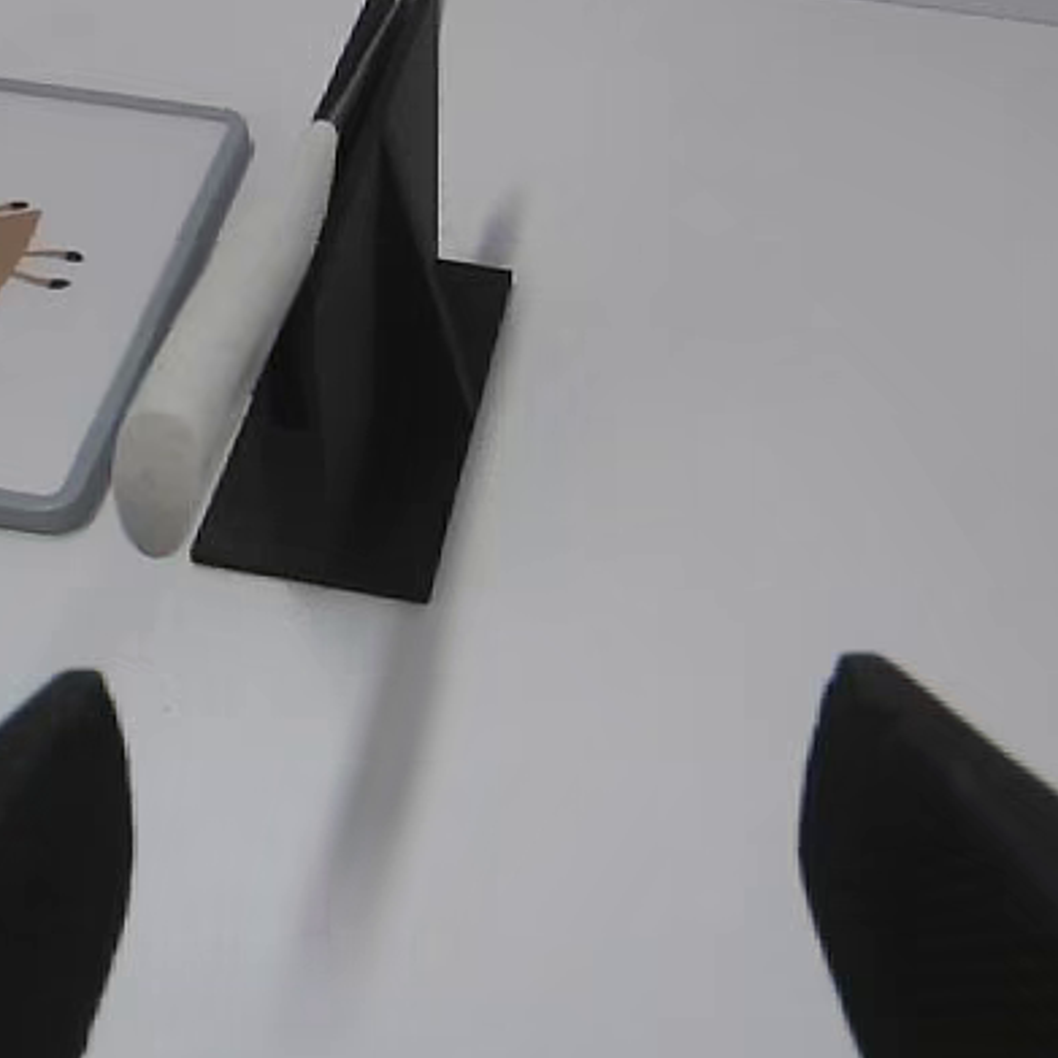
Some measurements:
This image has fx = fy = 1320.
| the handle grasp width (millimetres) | 21 |
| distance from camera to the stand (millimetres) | 423 |
